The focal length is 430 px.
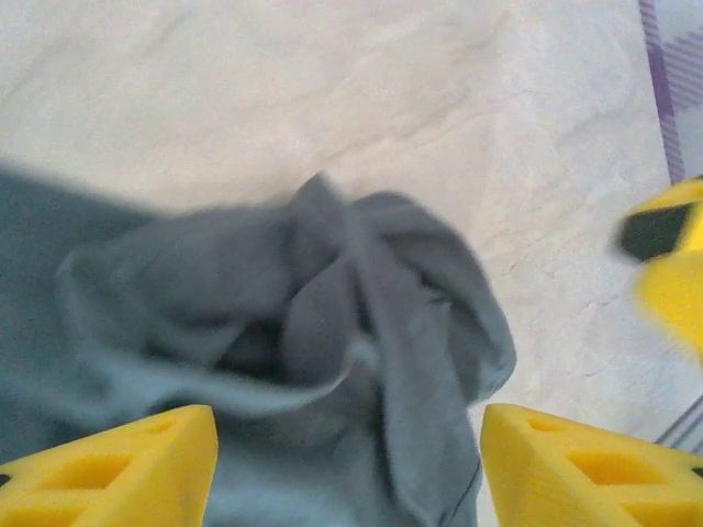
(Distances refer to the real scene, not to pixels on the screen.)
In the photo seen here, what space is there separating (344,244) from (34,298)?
137 mm

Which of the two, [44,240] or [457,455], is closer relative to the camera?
[44,240]

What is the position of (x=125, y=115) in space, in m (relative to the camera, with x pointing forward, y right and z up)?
(0.218, -0.112, 0.076)

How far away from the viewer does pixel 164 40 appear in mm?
229

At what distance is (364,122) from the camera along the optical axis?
29.1 cm

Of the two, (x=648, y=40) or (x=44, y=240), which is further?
(x=648, y=40)

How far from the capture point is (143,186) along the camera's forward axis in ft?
0.723

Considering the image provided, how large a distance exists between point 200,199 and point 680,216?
0.213m

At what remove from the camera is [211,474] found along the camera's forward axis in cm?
9.2

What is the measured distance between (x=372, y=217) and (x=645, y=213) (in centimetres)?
13.3

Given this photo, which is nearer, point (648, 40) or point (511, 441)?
point (511, 441)

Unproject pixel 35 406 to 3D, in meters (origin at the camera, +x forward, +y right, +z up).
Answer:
(0.169, -0.123, -0.056)

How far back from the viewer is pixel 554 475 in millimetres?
64

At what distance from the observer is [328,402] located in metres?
0.204

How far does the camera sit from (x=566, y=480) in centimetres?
6.1

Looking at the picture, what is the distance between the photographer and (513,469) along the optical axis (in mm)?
78

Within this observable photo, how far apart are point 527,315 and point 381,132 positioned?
7.86 inches

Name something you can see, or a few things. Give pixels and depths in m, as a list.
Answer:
- t-shirt (331,307): 0.182 m
